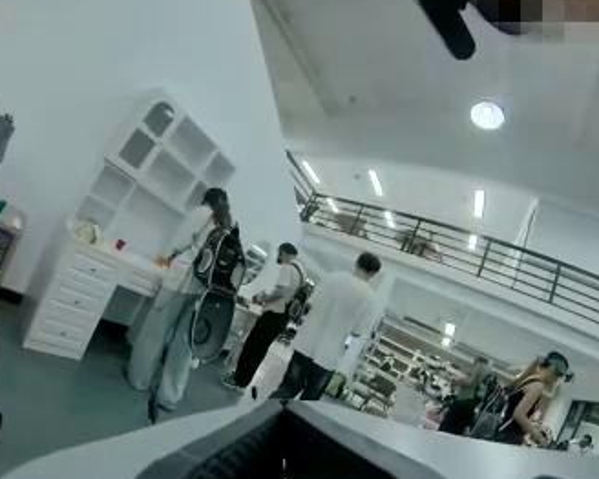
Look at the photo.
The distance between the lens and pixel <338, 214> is 6.17 meters.
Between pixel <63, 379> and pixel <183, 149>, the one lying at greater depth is pixel <183, 149>.
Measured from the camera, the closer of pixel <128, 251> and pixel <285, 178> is pixel <128, 251>.
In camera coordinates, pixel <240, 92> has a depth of 2.43 meters.
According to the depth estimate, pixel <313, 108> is 6.59 meters from the camera.
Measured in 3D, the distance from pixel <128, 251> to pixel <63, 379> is 1.07 meters.
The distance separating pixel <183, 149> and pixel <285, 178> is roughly 1.42 meters.
